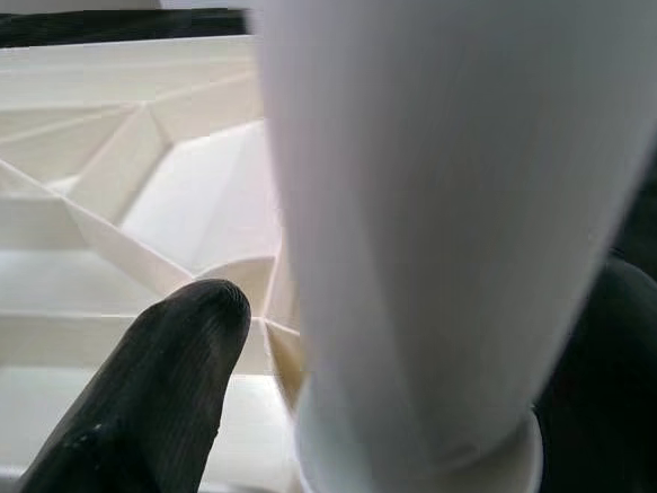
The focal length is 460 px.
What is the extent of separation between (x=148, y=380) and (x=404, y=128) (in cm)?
5.0

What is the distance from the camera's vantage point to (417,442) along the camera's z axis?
6.6cm

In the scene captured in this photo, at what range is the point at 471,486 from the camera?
6.7 centimetres

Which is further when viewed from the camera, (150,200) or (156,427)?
(150,200)

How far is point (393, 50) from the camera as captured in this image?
62 mm

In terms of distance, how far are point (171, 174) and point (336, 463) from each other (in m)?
0.281

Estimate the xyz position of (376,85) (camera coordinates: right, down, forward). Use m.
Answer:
(0.007, -0.023, 0.066)

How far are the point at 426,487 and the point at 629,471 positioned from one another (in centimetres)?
2.7

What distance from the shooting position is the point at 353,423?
0.072m

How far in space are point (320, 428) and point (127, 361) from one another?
0.032 m

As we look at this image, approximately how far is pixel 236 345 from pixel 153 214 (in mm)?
223

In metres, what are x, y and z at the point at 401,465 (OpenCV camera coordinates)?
(0.011, 0.032, 0.068)

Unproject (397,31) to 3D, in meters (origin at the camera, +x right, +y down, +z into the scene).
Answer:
(0.009, -0.028, 0.058)

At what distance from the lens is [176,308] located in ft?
0.252

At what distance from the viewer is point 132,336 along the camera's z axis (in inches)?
2.78

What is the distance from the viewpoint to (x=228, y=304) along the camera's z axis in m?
0.084

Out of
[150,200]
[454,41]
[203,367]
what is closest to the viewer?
[454,41]

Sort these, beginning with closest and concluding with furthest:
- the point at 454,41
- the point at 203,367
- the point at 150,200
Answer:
the point at 454,41 → the point at 203,367 → the point at 150,200

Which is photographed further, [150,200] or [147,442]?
[150,200]

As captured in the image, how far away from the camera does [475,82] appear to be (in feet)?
0.180

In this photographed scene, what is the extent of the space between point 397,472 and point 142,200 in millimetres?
269

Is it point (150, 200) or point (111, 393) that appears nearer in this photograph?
point (111, 393)

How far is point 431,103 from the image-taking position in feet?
0.200
